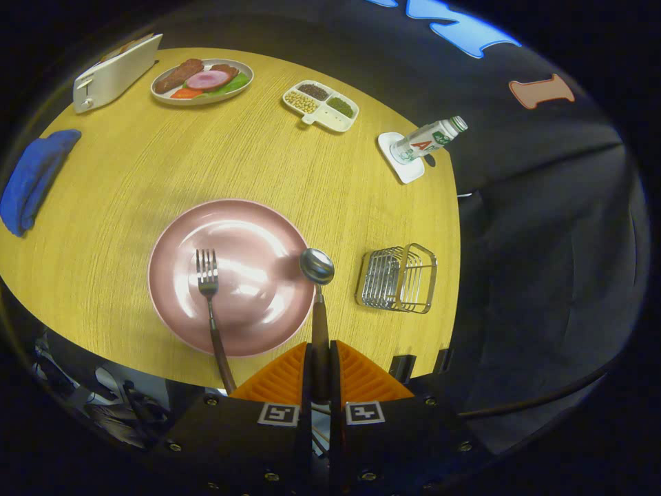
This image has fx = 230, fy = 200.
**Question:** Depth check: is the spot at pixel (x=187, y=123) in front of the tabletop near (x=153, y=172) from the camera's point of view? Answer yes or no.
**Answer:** no

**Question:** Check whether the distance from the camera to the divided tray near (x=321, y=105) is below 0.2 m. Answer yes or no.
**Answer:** no

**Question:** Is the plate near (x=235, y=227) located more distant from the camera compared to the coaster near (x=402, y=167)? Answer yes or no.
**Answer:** no

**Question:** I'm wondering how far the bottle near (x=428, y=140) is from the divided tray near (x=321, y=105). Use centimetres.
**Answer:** approx 24.1 cm

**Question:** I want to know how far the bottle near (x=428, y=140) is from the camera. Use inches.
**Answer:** About 15.7 in.

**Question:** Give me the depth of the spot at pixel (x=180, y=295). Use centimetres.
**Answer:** Depth: 21.3 cm.

